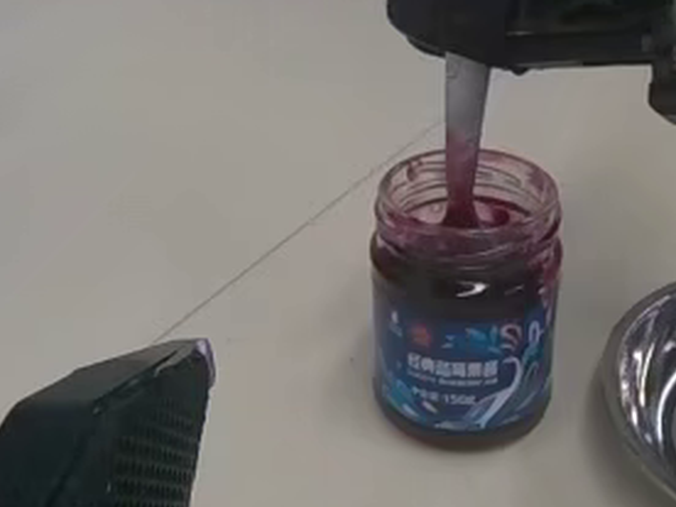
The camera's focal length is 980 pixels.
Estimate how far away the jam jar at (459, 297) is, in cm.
29.0
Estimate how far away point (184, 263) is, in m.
0.393
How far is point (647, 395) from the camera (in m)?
0.312
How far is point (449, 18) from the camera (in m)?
0.254
